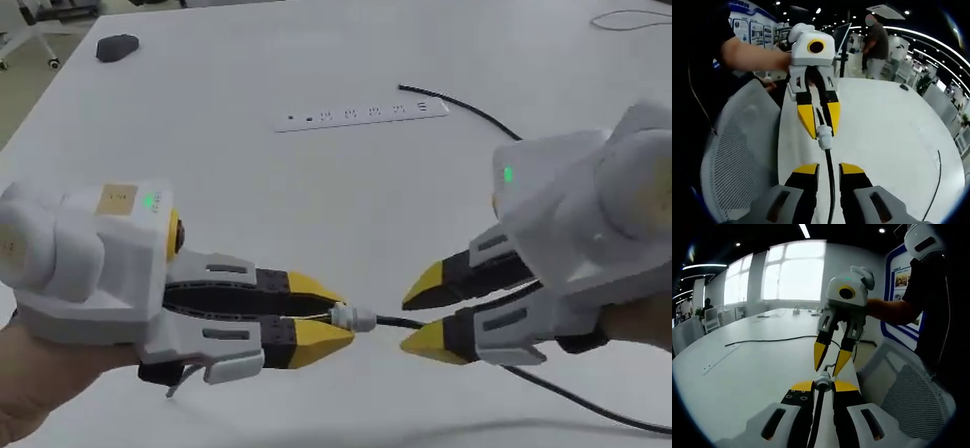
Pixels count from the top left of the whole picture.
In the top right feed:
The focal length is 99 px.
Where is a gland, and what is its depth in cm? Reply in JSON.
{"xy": [824, 136], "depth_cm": 12.0}
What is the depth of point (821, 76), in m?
0.164
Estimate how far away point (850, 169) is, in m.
0.087
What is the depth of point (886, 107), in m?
0.417
